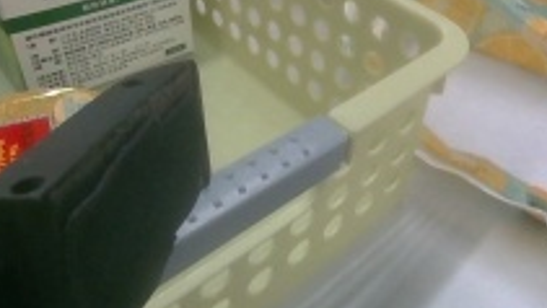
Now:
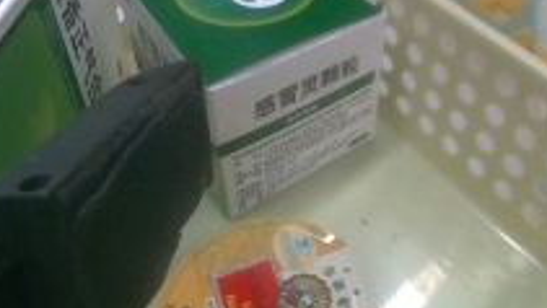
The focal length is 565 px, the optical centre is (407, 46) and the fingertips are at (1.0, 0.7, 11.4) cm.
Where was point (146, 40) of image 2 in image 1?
out of view
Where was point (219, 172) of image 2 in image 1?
[10, 49]
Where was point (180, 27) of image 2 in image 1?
out of view
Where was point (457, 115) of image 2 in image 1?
[253, 12]
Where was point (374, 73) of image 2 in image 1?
out of view
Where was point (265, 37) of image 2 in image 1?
out of view
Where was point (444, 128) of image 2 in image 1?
[247, 29]
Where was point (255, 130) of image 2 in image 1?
[46, 11]
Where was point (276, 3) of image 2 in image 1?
out of view
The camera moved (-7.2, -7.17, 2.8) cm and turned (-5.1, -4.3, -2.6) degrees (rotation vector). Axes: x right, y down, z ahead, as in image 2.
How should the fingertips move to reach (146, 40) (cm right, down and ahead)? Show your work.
In image 1: out of view, so can't triangulate
Estimated depth ~ 22.0 cm
Right of the camera = (x - centre x) * depth / focal length = (146 - 407) * 22.0 / 565 = -10.2 cm
Down from the camera = (y - centre y) * depth / focal length = (40 - 46) * 22.0 / 565 = -0.2 cm
From the fingertips = (right, down, depth) - fingertips = (-10.2, -0.2, 22.0) - (1.0, 0.7, 11.4) = (-11.2, -0.9, 10.6) cm
Between the fingers? no
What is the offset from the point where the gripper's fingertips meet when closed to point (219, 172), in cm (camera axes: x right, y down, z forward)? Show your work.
In image 1: (10, 49)
Lens distortion: small
With the camera's turn undone = (10, 49) rotated by (5.1, 4.3, 2.6) degrees = (70, -17)
Disparity in y = -17 - 172 = -189 px
Pixels from centre = -17 - 46 = -63 px
Depth = (focal length * move down - pixels from centre * move ahead) / disparity = (565 * (-7.17) - (-63) * 2.8) / (-189) = (-4051.05 - (-176.4)) / (-189) = -3874.65 / (-189) = 20.5 cm
Right of the camera = (x - centre x) * depth / focal length = (219 - 407) * 20.5 / 565 = -6.8 cm
Down from the camera = (y - centre y) * depth / focal length = (172 - 46) * 20.5 / 565 = 4.6 cm
From the fingertips = (right, down, depth) - fingertips = (-6.8, 4.6, 20.5) - (1.0, 0.7, 11.4) = (-7.8, 3.9, 9.1) cm
Between the fingers? no
